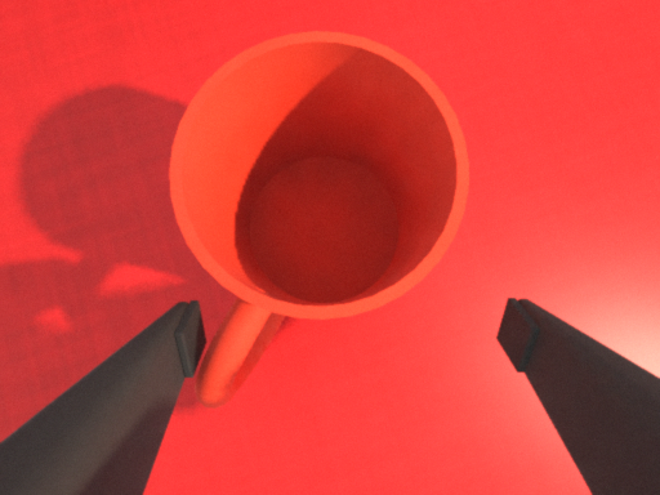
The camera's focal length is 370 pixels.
In this picture, how far from the camera is point <204, 89>, in mm? 94
At what distance from the camera does point <383, 135> appear, in mm? 132
Between point <383, 135> and the mug seen at <313, 187>, what's the distance, in mm? 48
distance from camera to the mug seen at <313, 187>, in mm? 170
does the camera sit more than 260 mm from point <361, 190>
Reply YES or NO. NO
What distance separates point <119, 102> from the camera, in mm? 181
How long would a straight line from point <119, 102> to point <146, 317> be, in mm? 106
